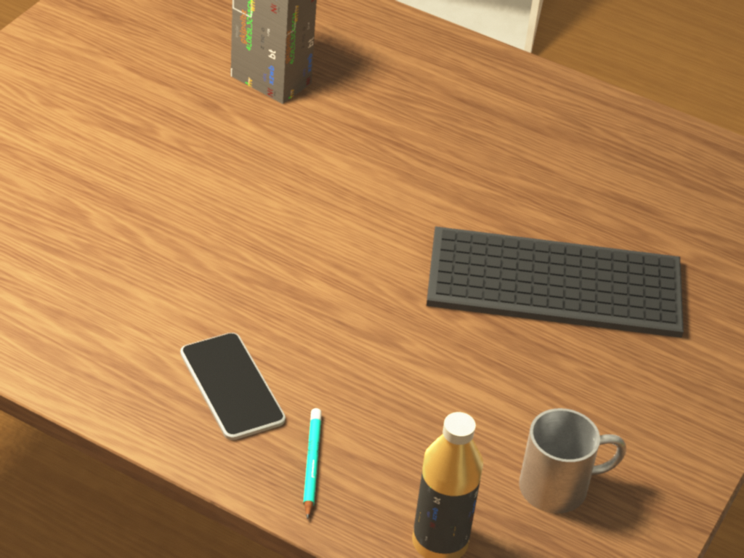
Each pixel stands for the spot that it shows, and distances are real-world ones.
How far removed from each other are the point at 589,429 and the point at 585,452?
0.03 metres

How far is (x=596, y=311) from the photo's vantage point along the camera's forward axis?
2.03 meters

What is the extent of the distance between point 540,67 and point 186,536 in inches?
37.23

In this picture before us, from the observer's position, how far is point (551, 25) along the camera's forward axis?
12.570 ft

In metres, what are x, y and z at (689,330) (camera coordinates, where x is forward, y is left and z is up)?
(2.035, -0.374, -0.061)

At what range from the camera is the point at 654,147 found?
2.28 m

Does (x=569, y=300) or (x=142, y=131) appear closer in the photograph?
(x=569, y=300)

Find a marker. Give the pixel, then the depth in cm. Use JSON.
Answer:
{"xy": [312, 461], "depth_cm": 183.3}

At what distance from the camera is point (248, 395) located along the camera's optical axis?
1897 millimetres

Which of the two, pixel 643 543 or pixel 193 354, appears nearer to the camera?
pixel 643 543

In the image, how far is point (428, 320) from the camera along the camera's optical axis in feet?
6.61

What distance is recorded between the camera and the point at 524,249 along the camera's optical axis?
2093 mm

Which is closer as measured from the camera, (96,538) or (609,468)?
(609,468)

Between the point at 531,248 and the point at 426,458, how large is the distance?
0.47m

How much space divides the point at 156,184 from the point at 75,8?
0.39 meters

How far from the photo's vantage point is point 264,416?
1877mm

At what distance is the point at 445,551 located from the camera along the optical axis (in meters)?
1.75

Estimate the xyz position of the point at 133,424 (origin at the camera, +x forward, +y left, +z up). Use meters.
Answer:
(1.866, 0.257, -0.157)

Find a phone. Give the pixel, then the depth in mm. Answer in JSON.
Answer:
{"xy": [232, 386], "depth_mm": 1906}
